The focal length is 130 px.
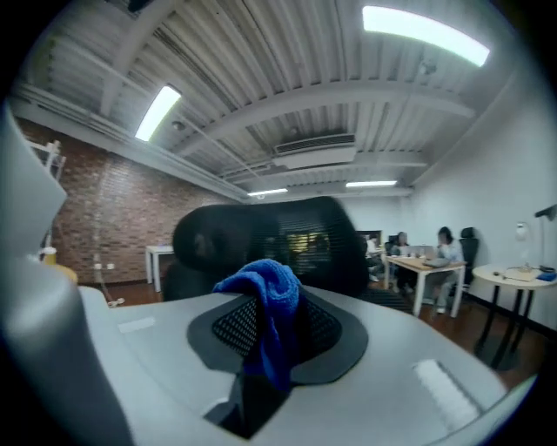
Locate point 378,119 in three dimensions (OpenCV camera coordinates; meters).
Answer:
(1.602, -1.651, 1.534)

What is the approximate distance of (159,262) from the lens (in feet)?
7.143

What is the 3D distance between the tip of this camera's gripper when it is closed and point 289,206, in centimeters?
16.3

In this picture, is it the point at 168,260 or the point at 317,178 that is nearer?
the point at 168,260

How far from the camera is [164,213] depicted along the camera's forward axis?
2.355 m

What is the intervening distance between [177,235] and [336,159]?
2.791 m

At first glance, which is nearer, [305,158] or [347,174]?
[305,158]

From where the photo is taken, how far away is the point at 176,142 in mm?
2142

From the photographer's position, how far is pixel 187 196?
2.906 m

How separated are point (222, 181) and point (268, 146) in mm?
1690

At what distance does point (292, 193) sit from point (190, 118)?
3537mm

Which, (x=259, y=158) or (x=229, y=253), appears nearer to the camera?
(x=229, y=253)

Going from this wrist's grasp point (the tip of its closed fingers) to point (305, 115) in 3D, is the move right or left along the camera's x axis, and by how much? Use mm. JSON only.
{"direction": "right", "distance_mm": 402}

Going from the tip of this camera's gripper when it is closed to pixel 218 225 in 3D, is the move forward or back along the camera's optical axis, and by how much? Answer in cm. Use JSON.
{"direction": "forward", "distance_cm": 16.3}

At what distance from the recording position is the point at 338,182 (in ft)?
12.861

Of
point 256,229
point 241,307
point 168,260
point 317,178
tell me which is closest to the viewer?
point 241,307

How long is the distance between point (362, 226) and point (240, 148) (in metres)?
4.139

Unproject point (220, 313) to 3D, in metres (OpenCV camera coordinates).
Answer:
(-0.039, 0.060, 0.071)

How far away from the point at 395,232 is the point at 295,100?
14.556ft

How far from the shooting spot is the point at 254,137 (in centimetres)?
228.5

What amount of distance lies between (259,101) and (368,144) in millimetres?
2201

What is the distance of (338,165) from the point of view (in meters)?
2.662

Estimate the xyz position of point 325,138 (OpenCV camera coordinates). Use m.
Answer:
(0.771, -1.391, 1.940)

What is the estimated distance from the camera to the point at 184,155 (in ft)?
7.533

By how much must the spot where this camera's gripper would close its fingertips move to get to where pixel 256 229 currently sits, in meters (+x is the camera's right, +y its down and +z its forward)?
(-0.038, -0.036, 0.142)

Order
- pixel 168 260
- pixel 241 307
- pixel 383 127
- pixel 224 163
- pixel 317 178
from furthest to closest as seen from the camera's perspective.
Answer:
pixel 317 178 > pixel 224 163 > pixel 168 260 > pixel 383 127 > pixel 241 307

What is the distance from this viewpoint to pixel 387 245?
2.306 m
